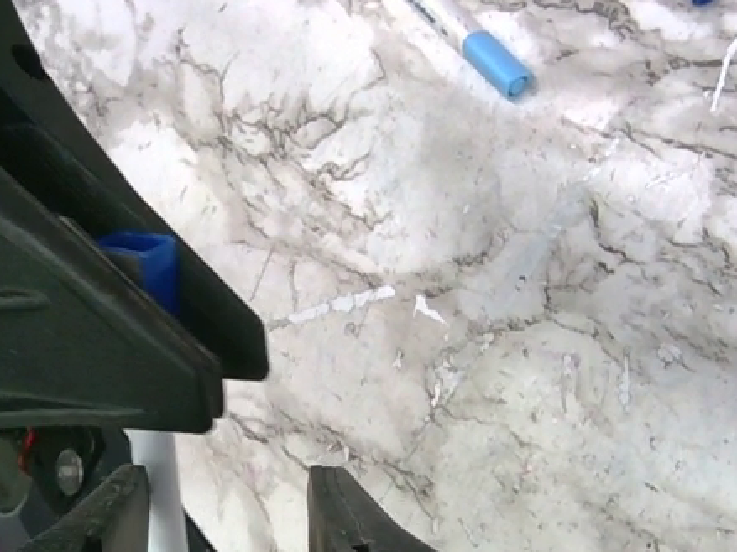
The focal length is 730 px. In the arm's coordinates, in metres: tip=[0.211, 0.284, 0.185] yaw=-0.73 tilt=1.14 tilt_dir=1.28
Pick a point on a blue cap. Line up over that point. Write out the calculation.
Blue cap: at (494, 62)
Spot straight below the gripper: (553, 462)
Gap right in the image ≈ -0.010 m
Gap up in the image ≈ 0.157 m
Image right, in the arm's axes = (cos(yaw), sin(yaw)) = (cos(-0.73), sin(-0.73)) = (0.745, -0.667)
Image up, in the arm's axes = (-sin(yaw), cos(yaw)) = (0.667, 0.745)
Move = gap right × image right + gap up × image up = -0.010 × (0.745, -0.667) + 0.157 × (0.667, 0.745) = (0.097, 0.124) m
Target = tip + move = (0.211, 0.284) + (0.097, 0.124) = (0.308, 0.408) m
Distance to move = √(0.097² + 0.124²) = 0.157 m
Lined up to begin with (within 0.02 m)? 0.157 ≥ 0.02, so no
